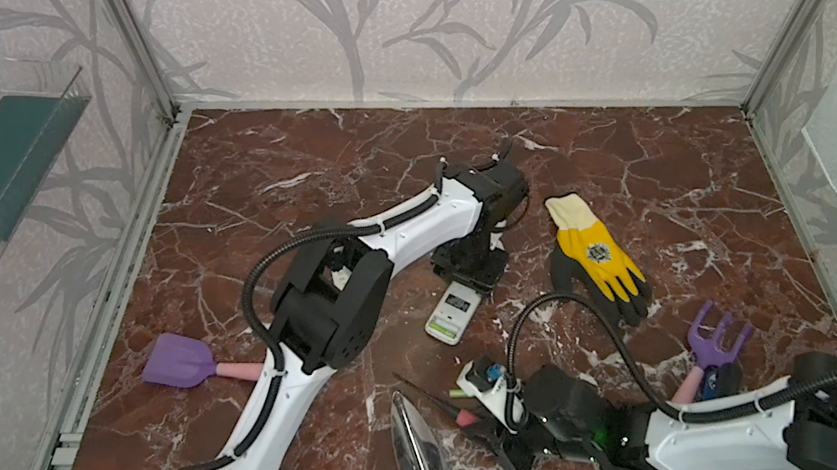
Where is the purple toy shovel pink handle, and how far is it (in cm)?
(173, 360), 89.5 cm
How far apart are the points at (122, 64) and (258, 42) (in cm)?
24.7
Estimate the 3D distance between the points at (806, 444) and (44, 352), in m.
0.97
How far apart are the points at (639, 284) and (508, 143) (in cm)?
36.8
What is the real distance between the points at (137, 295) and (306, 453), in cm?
38.5
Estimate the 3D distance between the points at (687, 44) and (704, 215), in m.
0.34
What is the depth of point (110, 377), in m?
0.90
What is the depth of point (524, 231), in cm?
106.3
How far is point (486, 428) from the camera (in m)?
0.76
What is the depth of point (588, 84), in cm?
126.1
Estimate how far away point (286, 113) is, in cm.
125.1
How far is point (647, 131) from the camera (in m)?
1.21
